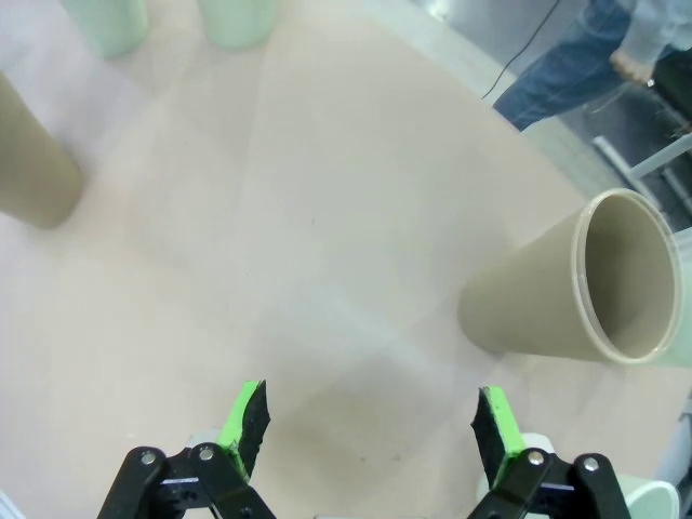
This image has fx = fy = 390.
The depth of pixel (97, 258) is 0.272 metres.
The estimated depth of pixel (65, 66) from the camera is 0.294 metres.
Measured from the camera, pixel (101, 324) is 0.265 metres away.
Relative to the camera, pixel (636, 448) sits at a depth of 0.304 metres.
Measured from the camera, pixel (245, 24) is 0.290 metres away.
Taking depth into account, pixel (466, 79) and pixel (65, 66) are 1.559 metres apart.
